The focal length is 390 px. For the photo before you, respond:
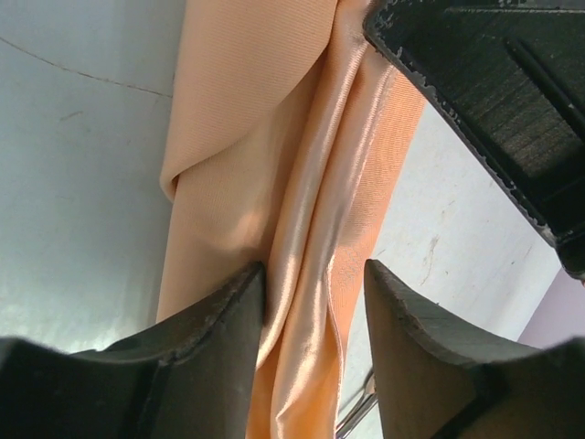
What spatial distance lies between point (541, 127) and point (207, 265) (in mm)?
103

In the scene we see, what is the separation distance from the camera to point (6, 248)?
0.096 metres

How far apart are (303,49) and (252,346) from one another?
0.281ft

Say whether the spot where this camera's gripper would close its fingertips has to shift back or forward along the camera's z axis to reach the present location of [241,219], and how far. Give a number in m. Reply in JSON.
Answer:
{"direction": "back", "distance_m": 0.024}

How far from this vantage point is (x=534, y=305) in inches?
27.32

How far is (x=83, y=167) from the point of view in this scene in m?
0.099

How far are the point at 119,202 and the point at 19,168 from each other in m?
0.024

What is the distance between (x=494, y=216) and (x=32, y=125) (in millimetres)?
326

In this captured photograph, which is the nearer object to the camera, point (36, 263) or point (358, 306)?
point (36, 263)

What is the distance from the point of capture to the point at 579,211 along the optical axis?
99mm

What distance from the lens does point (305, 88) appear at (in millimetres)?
118

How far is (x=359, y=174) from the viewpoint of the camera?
13.5 cm

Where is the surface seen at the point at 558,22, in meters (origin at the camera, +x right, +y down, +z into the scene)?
(0.063, -0.047, 0.089)

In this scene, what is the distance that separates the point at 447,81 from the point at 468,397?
0.266 feet

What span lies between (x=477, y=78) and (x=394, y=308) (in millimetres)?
63

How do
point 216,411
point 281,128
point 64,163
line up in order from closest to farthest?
1. point 216,411
2. point 64,163
3. point 281,128

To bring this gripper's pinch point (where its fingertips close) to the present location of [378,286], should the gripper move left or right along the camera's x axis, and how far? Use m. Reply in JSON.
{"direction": "right", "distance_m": 0.018}

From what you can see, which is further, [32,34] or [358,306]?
[358,306]

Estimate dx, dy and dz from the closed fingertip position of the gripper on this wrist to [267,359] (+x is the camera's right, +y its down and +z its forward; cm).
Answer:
(-1.6, 3.6, 0.5)

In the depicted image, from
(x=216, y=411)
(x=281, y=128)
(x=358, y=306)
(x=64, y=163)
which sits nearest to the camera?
(x=216, y=411)

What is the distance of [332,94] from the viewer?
0.386 feet

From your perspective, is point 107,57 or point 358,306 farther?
point 358,306

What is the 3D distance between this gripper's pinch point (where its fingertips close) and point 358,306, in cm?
9.5

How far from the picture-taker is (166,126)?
4.25 inches

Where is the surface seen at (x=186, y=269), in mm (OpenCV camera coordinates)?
(-33, 15, 124)

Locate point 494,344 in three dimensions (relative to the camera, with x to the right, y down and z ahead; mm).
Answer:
(36, 22, 68)

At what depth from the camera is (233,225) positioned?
0.407 feet
